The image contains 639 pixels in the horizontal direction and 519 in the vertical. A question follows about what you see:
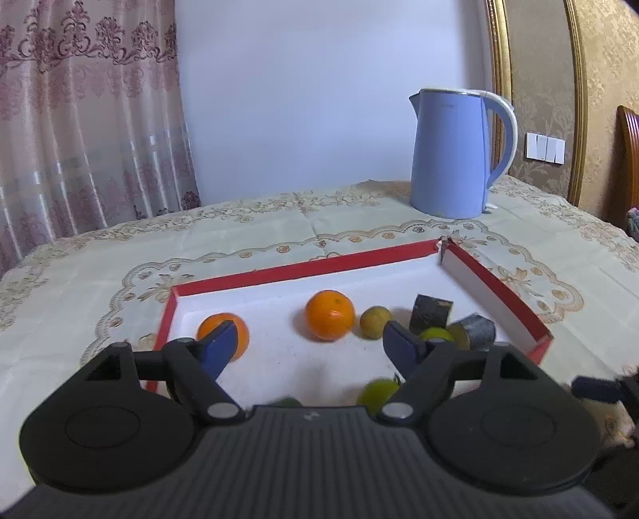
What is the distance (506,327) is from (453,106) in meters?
0.361

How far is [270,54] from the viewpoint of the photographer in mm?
939

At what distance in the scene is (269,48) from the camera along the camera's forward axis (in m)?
0.926

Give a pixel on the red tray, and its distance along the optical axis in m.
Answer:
(495, 286), 0.254 m

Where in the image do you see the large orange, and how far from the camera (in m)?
(329, 314), 0.236 m

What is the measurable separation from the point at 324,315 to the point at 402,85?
98.0 cm

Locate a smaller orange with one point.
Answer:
(241, 332)

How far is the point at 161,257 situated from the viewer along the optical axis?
41.5 cm

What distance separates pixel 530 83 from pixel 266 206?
93.9cm

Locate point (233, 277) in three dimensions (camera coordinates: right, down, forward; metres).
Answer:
(-0.079, 0.024, 0.298)

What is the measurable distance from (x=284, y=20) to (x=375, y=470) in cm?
122.8

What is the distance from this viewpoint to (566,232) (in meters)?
0.403

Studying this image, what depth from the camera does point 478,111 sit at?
1.329 ft

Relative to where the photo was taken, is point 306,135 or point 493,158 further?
point 306,135

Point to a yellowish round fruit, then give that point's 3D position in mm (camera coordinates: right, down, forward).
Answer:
(376, 321), at (54, 57, 241)

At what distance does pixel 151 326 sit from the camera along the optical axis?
0.912 ft

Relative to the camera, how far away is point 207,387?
0.069m

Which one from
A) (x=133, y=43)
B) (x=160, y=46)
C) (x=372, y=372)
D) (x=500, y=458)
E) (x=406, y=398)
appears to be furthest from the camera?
(x=160, y=46)

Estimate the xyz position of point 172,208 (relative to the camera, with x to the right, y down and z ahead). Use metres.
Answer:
(-0.609, -0.199, 1.195)

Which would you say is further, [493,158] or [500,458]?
[493,158]

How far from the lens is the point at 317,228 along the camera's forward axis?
0.466 meters

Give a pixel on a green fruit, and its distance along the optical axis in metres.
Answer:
(378, 393), 0.167 metres
